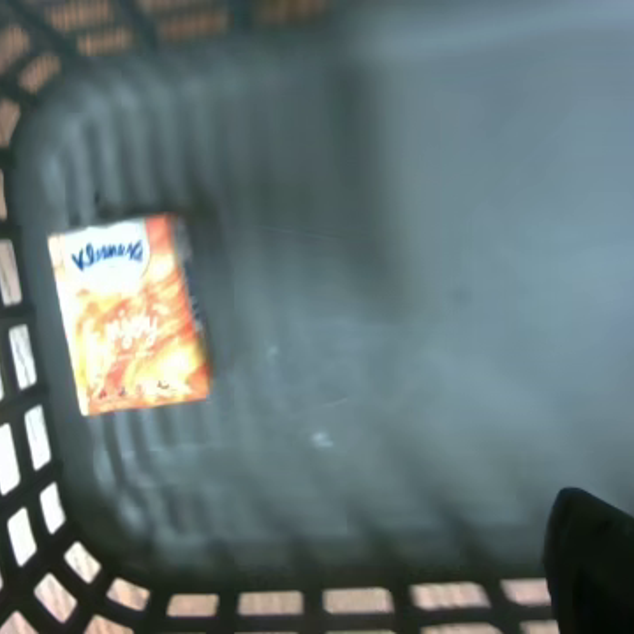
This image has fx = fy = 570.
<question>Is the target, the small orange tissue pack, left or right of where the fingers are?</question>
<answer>Left</answer>
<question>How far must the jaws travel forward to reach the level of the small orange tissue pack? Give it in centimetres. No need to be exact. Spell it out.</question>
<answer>Fourteen centimetres</answer>
